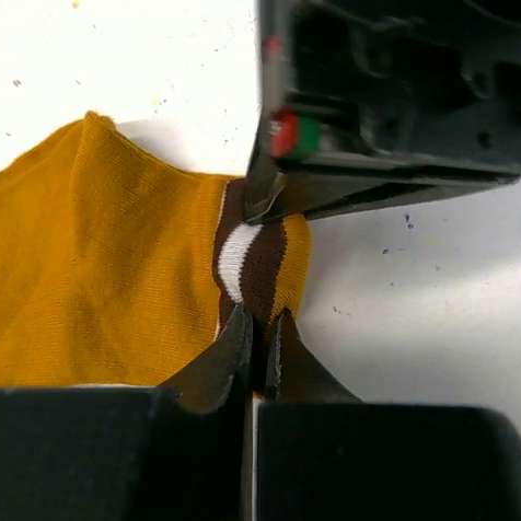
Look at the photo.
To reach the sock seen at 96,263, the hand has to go left.
